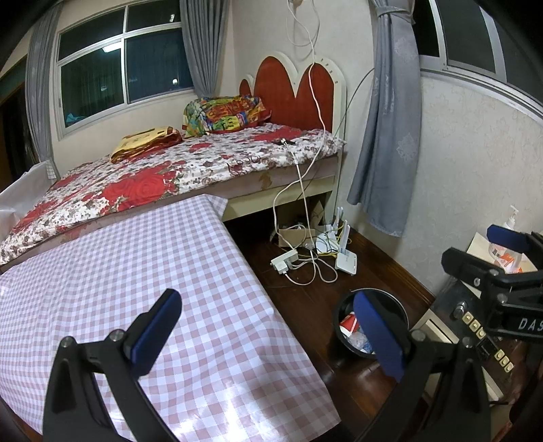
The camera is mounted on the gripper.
<question>How far away from the viewer does the surface at x=341, y=233 sit, in cm? Tell me briefly.</question>
<answer>Close to 106.5 centimeters.</answer>
<question>Guess how far the surface at x=333, y=205 is from the lens. (in cm) Tell me briefly.</question>
<answer>Around 117.6 centimeters.</answer>
<question>Say how far the surface at x=322, y=372 is from the surface at x=333, y=205. (in cm) Tell me briefly.</question>
<answer>Roughly 89.7 centimeters.</answer>
<question>how far away is the surface at x=190, y=335 from the surface at x=115, y=101
(in cm) Tell me briefly.</question>
<answer>Roughly 240.6 centimeters.</answer>
<question>does the surface at x=426, y=209 exceed 100 centimeters in distance from the camera
(Y/N)</question>
<answer>N</answer>
<question>Of the surface at x=322, y=372 and the surface at x=115, y=101, which has the smaller depth? Answer in a sentence.</question>
<answer>That would be the surface at x=322, y=372.</answer>
<question>Give me the range from the camera to the surface at x=225, y=342. (in cm) Answer in a sentence.</question>
<answer>The surface at x=225, y=342 sits about 28.5 centimeters away.</answer>
